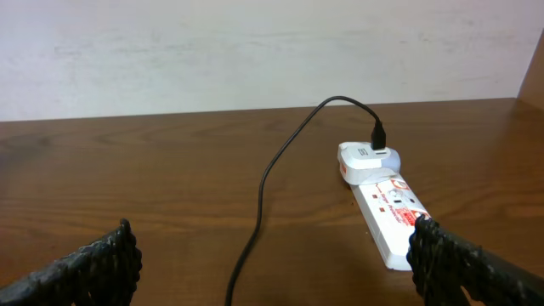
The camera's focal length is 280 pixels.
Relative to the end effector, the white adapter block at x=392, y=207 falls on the right.
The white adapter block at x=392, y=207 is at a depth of 29.8 centimeters.
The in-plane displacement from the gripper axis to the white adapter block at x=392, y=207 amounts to 13.2 centimeters right and 10.8 centimeters down.
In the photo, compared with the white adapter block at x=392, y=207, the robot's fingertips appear lower.
